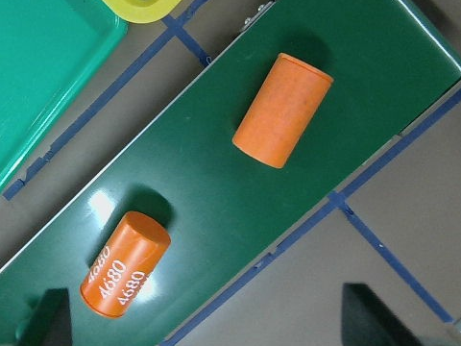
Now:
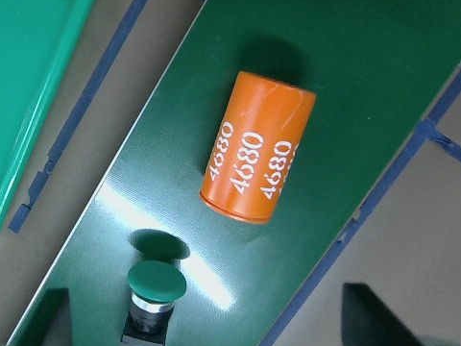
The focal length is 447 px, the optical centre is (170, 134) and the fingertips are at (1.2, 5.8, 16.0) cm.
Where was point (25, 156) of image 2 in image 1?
[35, 144]
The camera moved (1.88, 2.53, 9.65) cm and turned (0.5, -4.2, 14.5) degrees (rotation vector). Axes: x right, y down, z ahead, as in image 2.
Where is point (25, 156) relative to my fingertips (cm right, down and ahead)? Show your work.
Match in image 1: (35, 144)
Lens distortion: small
With the camera's turn undone = (35, 144) rotated by (-0.5, 4.2, -14.5) degrees = (77, 176)
Parallax in x = 77 - 25 = 52 px
Pixels from centre = 77 - 170 = -93 px
Depth = (focal length * move right - pixels from centre * move ahead) / parallax = (447 * 1.88 - (-93) * 9.65) / 52 = (840.36 - (-897.45)) / 52 = 1737.81 / 52 = 33.4 cm
Right of the camera = (x - centre x) * depth / focal length = (25 - 170) * 33.4 / 447 = -10.8 cm
Down from the camera = (y - centre y) * depth / focal length = (156 - 134) * 33.4 / 447 = 1.6 cm
From the fingertips = (right, down, depth) - fingertips = (-10.8, 1.6, 33.4) - (1.2, 5.8, 16.0) = (-12.0, -4.2, 17.4) cm
Between the fingers? no
